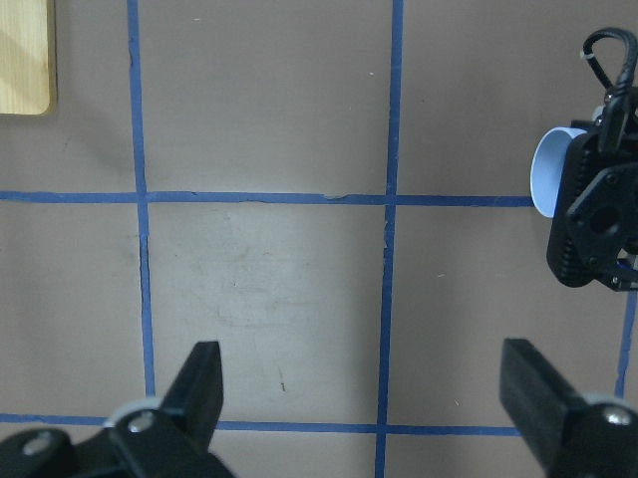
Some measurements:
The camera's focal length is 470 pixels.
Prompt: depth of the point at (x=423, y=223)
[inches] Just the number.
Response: 17.6

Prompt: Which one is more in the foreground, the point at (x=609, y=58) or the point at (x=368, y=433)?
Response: point at (x=609, y=58)

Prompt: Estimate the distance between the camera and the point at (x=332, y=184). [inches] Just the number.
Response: 17.4

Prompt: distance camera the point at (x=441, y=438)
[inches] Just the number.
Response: 18.9

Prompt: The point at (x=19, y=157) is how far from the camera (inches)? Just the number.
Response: 17.5

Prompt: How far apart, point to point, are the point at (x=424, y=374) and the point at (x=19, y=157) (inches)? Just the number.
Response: 17.6

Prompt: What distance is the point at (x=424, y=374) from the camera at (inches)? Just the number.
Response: 18.5

